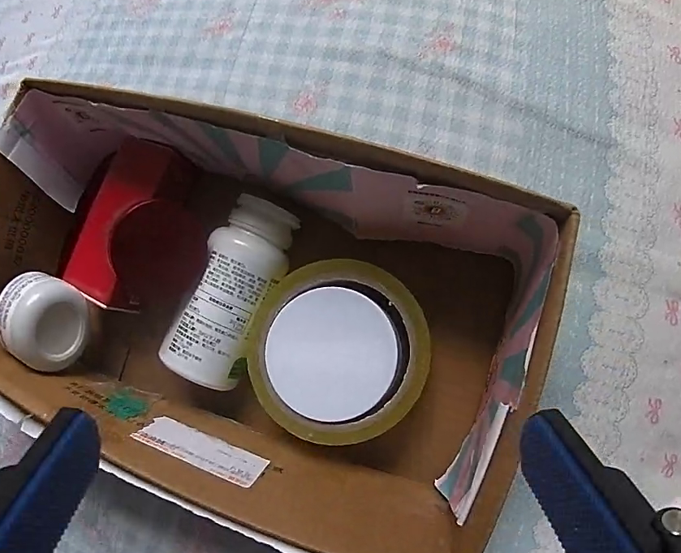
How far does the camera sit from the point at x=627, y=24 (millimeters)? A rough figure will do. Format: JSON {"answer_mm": 285}
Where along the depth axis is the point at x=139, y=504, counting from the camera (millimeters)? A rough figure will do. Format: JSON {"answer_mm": 291}
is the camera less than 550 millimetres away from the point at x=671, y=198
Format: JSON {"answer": true}
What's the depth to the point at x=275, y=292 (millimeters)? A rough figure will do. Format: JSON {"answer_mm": 263}
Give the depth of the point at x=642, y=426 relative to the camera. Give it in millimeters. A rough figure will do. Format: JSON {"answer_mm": 255}
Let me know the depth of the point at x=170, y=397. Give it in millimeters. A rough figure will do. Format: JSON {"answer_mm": 300}
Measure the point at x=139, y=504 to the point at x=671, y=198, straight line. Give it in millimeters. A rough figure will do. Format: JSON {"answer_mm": 406}
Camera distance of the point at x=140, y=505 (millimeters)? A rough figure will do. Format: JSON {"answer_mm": 291}
